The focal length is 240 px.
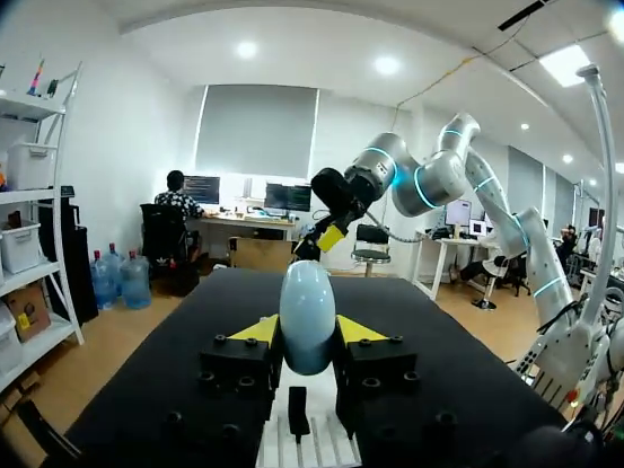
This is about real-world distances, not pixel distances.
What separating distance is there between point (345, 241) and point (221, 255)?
158.9cm

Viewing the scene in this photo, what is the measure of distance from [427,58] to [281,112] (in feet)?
6.320

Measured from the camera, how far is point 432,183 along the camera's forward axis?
429 mm

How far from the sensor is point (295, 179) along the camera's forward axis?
2932mm

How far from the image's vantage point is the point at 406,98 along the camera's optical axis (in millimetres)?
2623

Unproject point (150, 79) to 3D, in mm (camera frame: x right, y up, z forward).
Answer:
(-1753, 1677, 1728)

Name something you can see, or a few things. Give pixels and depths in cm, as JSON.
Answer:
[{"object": "case", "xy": [307, 311], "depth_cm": 9.4}]

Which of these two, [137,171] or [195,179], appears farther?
[195,179]

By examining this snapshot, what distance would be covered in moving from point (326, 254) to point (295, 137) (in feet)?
5.133

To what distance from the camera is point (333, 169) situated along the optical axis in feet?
1.391

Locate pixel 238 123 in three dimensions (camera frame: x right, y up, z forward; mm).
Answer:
(-957, 1446, 2772)

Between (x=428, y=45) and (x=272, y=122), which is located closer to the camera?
(x=428, y=45)

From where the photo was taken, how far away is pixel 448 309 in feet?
6.894

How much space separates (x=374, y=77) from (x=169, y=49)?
228.9 cm

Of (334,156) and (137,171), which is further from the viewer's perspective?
(334,156)

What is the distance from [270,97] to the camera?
2.763 meters

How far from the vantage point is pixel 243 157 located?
2838 millimetres

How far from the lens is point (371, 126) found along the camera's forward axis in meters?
2.923
